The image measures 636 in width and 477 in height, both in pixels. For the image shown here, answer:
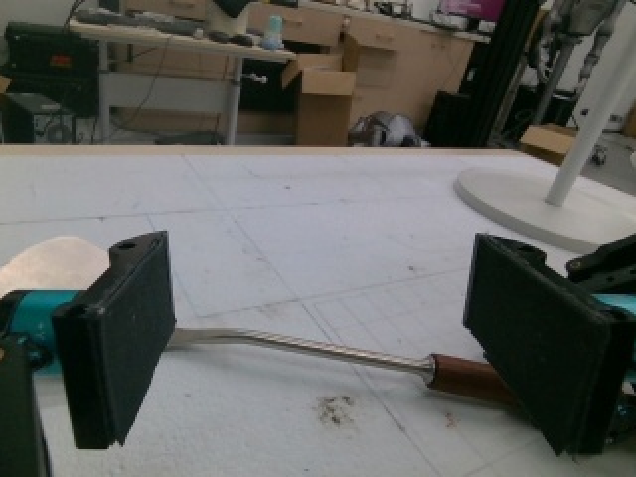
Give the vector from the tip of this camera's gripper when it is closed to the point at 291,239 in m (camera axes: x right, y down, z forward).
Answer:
(-0.021, -0.006, 0.218)

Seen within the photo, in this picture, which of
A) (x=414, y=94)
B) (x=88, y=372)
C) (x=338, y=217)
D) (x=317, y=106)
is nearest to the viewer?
(x=88, y=372)

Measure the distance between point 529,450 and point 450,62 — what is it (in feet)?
11.932

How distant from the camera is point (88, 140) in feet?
6.961

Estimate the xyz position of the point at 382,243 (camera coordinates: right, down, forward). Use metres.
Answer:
(0.051, 0.004, 0.357)

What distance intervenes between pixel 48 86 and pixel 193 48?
1.324 metres

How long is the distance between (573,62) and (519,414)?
4.212 metres

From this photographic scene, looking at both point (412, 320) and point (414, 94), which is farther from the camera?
point (414, 94)

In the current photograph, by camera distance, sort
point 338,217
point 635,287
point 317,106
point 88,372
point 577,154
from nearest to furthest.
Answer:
point 88,372 → point 635,287 → point 338,217 → point 577,154 → point 317,106

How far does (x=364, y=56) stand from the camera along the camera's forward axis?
2958 millimetres

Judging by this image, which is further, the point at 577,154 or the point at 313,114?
the point at 313,114

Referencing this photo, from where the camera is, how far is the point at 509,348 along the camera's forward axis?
92 mm

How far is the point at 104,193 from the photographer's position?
33.1cm

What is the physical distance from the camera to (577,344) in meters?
0.074

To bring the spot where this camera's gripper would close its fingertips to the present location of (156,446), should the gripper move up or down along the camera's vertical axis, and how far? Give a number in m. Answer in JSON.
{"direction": "down", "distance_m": 0.073}

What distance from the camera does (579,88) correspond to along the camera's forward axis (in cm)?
368.2

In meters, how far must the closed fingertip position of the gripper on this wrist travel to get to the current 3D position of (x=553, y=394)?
0.057

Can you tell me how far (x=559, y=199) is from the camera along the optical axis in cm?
50.1

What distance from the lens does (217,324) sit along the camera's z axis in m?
0.227

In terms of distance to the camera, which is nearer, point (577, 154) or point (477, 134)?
point (577, 154)

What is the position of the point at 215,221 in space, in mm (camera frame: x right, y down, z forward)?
(-80, -13, 331)

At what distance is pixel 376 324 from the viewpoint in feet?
0.850

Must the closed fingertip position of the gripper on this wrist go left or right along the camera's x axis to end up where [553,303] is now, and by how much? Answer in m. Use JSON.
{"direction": "right", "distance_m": 0.042}

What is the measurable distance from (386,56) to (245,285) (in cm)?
312.0

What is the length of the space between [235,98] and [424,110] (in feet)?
6.348

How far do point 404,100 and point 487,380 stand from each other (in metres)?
3.351

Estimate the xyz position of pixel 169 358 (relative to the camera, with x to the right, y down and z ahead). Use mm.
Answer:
(-70, 57, 198)
